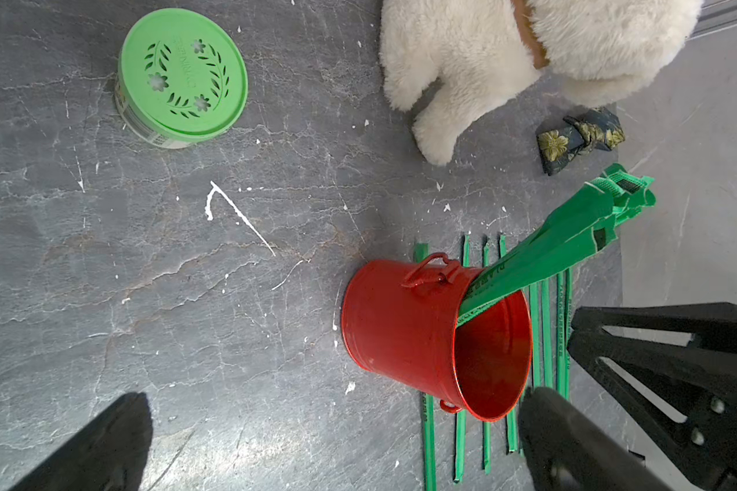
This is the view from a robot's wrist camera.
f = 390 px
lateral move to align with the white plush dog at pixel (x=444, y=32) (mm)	88 to the right
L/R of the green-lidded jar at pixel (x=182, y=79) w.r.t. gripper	left
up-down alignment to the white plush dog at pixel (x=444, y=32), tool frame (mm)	56 up
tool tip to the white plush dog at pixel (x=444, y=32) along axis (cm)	28.0
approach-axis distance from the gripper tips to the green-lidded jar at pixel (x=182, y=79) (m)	0.153
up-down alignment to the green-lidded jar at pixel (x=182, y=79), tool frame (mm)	46 up
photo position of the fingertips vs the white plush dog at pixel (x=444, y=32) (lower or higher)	lower
